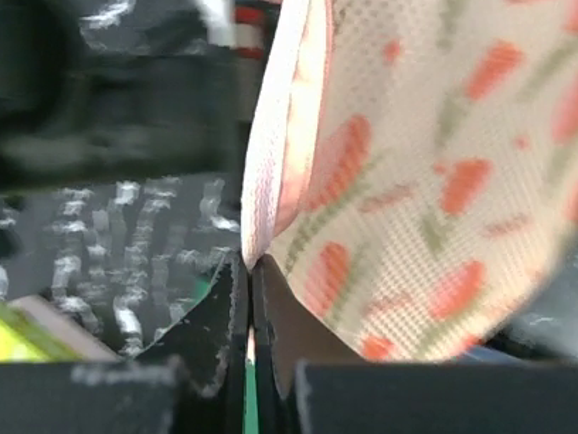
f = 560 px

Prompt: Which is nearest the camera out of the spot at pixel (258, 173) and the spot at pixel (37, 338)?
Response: the spot at pixel (258, 173)

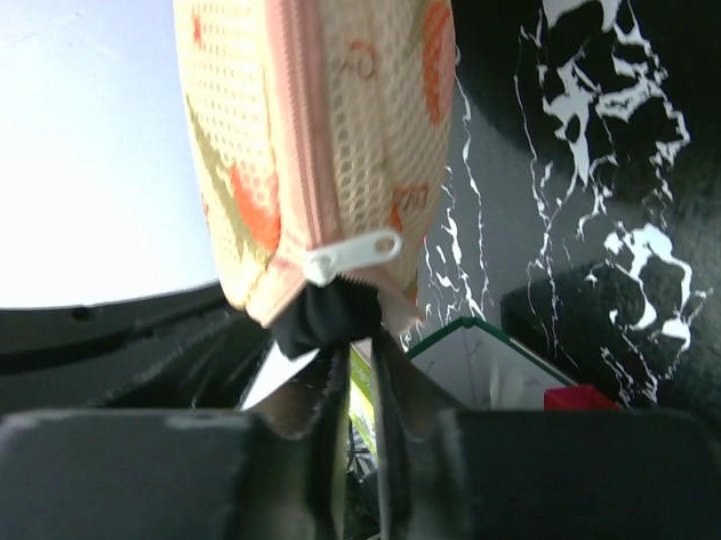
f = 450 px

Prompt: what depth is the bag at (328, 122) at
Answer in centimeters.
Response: approximately 9.5cm

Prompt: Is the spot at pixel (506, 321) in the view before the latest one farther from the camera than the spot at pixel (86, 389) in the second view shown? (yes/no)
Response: yes

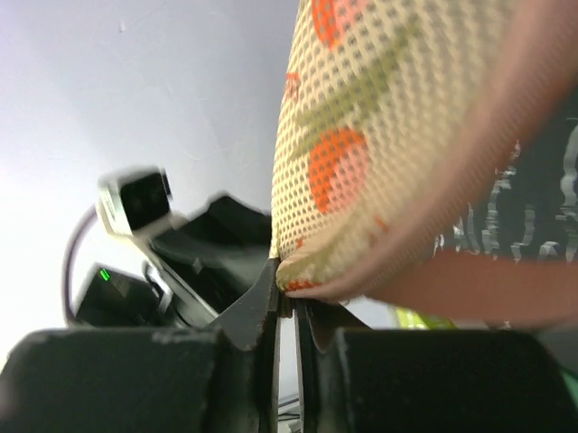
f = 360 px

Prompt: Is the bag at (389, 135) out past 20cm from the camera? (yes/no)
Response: no

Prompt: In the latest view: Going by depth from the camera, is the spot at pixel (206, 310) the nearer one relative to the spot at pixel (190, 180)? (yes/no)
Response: yes

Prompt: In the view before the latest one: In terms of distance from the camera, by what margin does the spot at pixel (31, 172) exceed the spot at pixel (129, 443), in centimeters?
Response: approximately 50.1cm

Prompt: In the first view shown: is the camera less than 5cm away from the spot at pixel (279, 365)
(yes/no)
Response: no

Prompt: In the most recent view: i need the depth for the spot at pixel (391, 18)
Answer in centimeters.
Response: approximately 8.0cm

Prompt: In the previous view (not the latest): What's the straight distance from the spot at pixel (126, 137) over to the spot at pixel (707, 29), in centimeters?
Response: approximately 60.0cm

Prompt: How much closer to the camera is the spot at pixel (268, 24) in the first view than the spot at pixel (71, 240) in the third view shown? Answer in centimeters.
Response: 36.4cm

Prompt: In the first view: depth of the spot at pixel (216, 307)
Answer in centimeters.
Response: approximately 10.4cm

